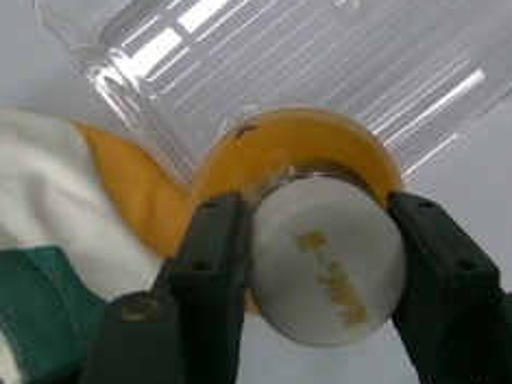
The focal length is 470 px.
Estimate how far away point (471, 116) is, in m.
0.287
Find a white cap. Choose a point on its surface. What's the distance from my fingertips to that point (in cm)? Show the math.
Where the fingertips would meet: at (313, 228), depth ~ 11.2 cm
White cap: at (325, 238), depth ~ 8.6 cm
Forward = object depth - fingertip depth = 8.6 - 11.2 = -2.6 cm
Right of the fingertips ~ 0.0 cm
Down from the fingertips ~ 0.0 cm
Distance = sqrt(forward**2 + right**2 + down**2) = sqrt((-2.6)**2 + 0.0**2 + 0.0**2) = 2.6 cm
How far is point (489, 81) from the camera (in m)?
0.284
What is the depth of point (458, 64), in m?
0.280
